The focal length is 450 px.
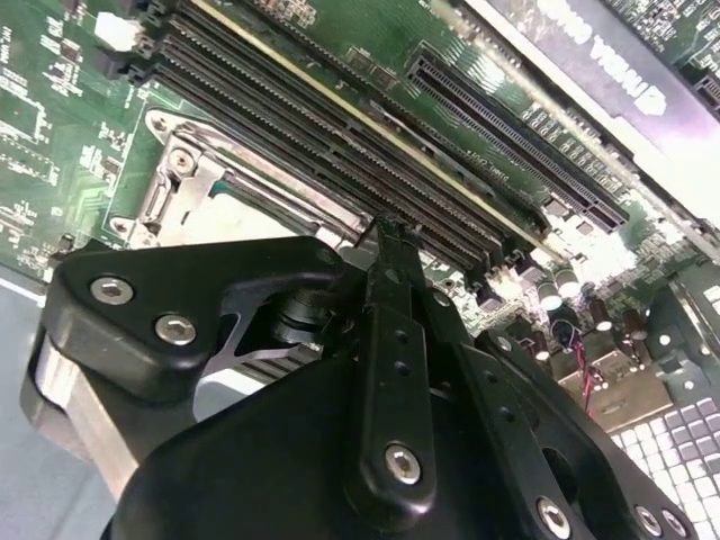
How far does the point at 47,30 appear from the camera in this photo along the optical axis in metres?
0.138

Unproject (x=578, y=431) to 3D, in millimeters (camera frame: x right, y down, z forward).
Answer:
(46, 34, 93)

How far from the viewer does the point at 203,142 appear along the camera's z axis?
15.4 cm

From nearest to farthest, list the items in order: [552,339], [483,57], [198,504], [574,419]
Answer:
[198,504]
[574,419]
[483,57]
[552,339]

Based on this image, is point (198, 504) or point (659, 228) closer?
point (198, 504)

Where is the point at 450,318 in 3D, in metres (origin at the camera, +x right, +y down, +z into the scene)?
(0.024, 0.013, 0.116)

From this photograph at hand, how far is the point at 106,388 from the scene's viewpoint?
0.067 metres

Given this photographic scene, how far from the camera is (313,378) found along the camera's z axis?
0.079 meters

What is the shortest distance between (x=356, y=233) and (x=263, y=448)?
0.115 meters

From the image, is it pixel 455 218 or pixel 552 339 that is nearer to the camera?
pixel 455 218

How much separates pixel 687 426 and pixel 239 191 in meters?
0.185

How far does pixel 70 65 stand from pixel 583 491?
0.185m

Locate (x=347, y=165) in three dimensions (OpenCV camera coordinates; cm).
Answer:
(-0.4, -3.5, 15.5)

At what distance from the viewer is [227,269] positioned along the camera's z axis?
89 millimetres

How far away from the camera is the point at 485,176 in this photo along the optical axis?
15.4cm

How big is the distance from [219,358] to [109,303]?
0.029m

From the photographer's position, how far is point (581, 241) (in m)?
0.167

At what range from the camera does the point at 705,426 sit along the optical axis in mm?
156

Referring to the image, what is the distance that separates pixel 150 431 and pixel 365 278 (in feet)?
0.227

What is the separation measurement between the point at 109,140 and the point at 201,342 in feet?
0.411

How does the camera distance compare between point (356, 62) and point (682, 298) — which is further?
point (682, 298)

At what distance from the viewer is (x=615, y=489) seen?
8.0cm

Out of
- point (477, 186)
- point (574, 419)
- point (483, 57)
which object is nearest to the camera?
point (574, 419)
